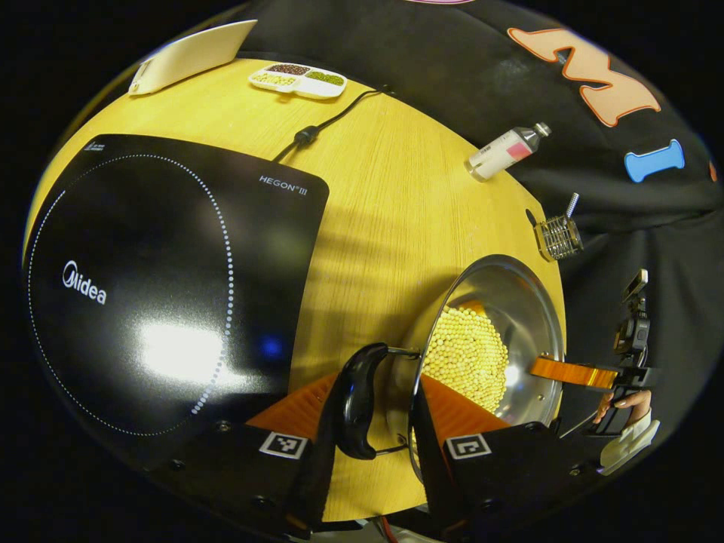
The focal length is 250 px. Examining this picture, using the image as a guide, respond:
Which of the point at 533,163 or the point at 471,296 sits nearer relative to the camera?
the point at 471,296

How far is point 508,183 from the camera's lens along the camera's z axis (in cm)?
50.3

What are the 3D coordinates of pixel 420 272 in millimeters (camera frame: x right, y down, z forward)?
(62, 1, 252)

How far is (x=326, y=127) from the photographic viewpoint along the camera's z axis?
263mm

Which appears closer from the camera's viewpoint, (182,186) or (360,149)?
(182,186)

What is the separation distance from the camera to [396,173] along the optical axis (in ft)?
0.958

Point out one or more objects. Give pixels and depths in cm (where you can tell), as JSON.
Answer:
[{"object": "bottle", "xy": [503, 153], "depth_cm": 32.5}, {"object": "wire rack", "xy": [559, 235]}, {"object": "black induction cooktop", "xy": [145, 286]}, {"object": "steel pot", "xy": [514, 332], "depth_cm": 24.2}, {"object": "white board", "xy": [186, 56]}]

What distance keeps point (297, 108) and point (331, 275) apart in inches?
10.69

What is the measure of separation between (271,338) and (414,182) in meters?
0.282

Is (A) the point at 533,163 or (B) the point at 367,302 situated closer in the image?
(B) the point at 367,302

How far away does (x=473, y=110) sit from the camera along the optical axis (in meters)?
0.381

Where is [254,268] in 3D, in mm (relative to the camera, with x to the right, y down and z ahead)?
(-59, -2, 124)

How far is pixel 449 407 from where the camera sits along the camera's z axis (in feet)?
0.304

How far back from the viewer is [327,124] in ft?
0.875

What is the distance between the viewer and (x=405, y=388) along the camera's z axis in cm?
12.2

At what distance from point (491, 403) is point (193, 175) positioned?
1.187 feet

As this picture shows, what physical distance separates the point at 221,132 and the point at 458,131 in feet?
1.679

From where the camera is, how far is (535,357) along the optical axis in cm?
23.4
